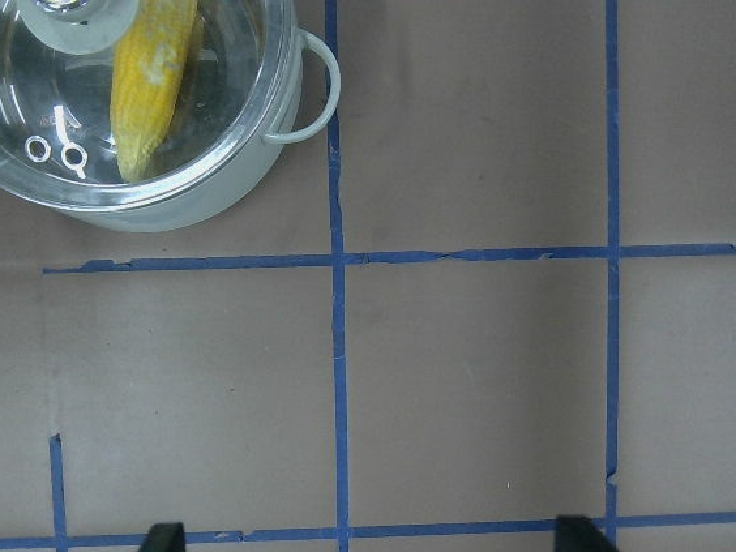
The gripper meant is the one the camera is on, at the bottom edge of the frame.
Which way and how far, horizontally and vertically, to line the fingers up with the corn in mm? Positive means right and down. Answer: (-128, -211)
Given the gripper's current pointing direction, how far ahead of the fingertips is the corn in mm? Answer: 269
